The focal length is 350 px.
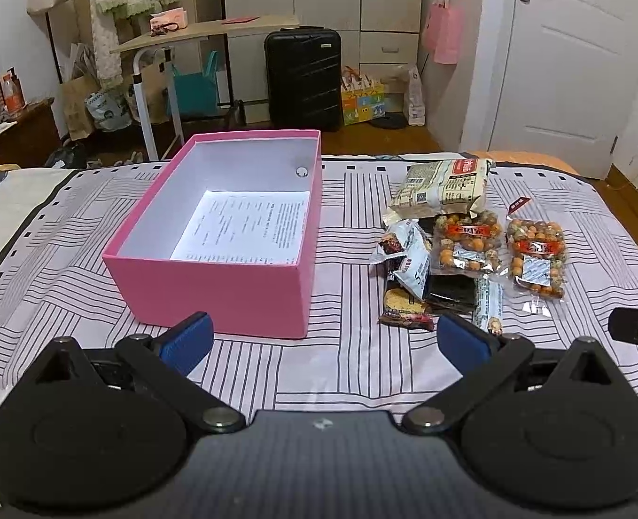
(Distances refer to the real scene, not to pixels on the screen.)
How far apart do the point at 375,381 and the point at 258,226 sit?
27.7cm

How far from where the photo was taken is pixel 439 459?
5.0 centimetres

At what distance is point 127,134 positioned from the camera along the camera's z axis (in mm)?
1507

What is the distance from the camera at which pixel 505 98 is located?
3.936 feet

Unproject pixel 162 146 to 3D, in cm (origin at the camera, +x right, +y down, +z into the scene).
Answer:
(-64.6, -45.7, 129.7)

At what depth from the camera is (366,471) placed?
49 mm

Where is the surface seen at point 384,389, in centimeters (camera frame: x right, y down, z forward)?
(5.9, 12.0, 30.6)

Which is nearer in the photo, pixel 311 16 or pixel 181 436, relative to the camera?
pixel 181 436

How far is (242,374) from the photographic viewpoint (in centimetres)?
32.4

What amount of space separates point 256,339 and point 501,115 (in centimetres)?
140.8

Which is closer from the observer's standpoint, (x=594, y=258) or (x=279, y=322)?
(x=279, y=322)

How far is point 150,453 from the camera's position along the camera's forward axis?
48mm

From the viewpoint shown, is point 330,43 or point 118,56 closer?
point 118,56

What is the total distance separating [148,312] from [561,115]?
170.3cm

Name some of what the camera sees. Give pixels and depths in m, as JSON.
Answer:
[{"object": "pink box", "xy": [223, 291], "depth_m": 0.307}, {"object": "snack packets", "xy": [467, 243], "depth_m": 0.390}, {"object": "striped bedspread", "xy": [350, 366], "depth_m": 0.327}]

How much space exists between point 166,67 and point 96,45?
0.350 metres

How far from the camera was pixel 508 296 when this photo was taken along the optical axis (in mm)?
375

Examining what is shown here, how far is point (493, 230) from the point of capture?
15.68 inches
